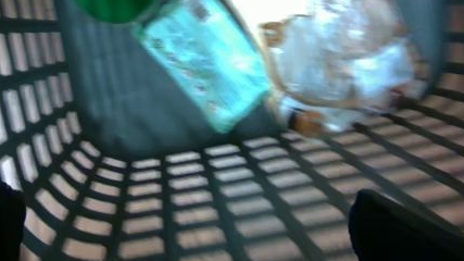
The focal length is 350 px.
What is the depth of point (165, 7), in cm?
32.3
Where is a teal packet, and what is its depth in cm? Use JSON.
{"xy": [195, 39], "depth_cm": 31.8}
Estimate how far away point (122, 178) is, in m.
0.295
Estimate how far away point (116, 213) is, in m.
0.245
